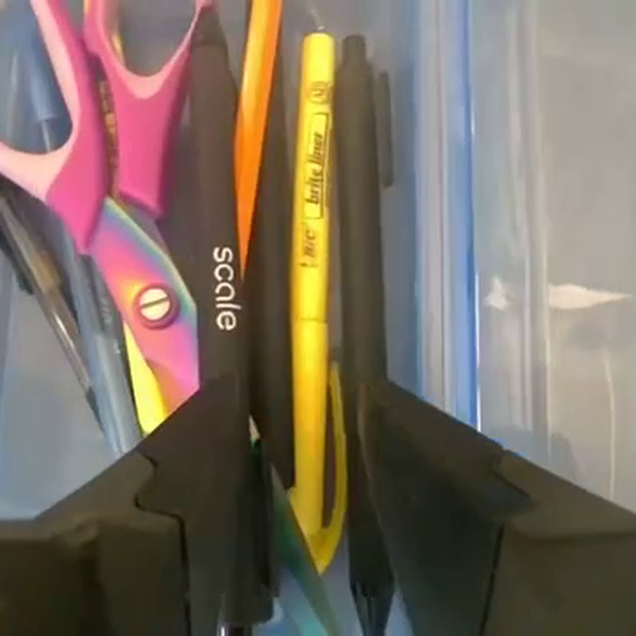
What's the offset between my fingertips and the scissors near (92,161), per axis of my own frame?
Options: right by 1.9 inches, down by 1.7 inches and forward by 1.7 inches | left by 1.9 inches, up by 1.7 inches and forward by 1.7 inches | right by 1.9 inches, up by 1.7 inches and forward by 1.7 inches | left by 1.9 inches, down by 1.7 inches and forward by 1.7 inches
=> left by 1.9 inches, up by 1.7 inches and forward by 1.7 inches
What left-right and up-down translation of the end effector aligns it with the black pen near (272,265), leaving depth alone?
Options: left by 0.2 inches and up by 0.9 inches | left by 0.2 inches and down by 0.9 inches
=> left by 0.2 inches and up by 0.9 inches
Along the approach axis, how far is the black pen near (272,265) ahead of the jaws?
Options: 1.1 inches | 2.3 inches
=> 1.1 inches
